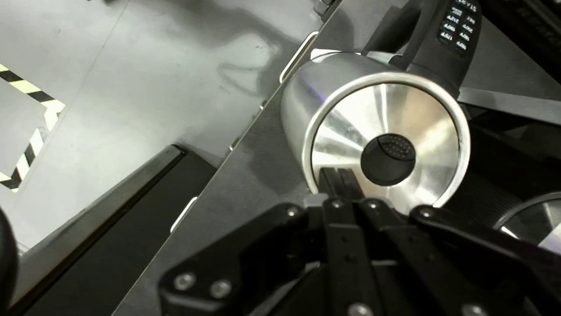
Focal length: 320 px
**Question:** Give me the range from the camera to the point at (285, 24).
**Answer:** 1242 mm

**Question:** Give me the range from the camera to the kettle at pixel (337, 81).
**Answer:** 235 mm

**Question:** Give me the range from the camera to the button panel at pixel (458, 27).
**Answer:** 221 mm

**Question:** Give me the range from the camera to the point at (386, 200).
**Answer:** 229 mm

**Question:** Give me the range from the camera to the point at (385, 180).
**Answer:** 225 mm

